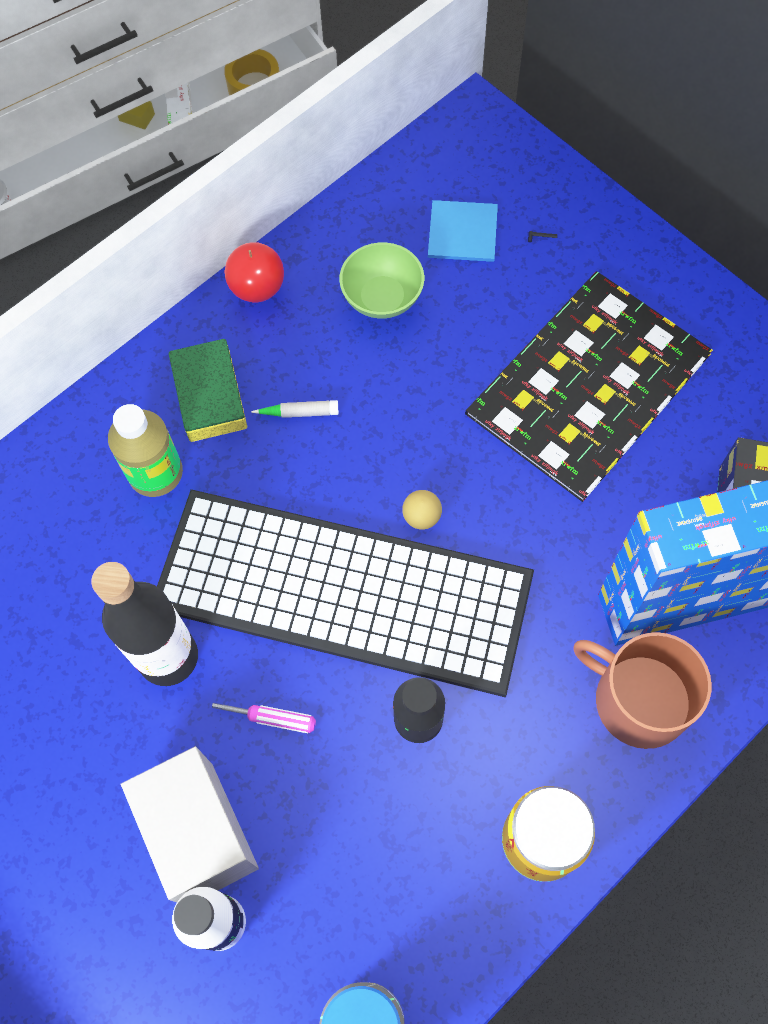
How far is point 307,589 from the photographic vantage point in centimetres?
111.7

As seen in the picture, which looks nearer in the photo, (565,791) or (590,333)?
(565,791)

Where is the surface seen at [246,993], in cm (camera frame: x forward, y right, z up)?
(99.6, -12.0, -42.1)

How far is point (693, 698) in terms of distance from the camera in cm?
106.2

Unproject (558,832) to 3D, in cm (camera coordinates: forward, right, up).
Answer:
(95.0, 14.6, -26.8)

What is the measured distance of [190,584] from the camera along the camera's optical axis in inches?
44.16

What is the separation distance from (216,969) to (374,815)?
0.192 meters

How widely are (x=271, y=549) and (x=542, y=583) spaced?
10.71 inches

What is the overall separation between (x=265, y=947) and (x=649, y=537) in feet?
1.621

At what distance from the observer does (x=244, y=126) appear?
215.9 cm

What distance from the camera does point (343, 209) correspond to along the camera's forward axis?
1308mm

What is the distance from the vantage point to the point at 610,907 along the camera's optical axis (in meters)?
1.662

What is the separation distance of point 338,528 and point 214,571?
0.428 feet

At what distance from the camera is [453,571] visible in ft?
3.679

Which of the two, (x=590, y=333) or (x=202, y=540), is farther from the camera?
(x=590, y=333)

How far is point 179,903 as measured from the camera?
89.5 cm

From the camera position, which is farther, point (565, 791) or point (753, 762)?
point (753, 762)
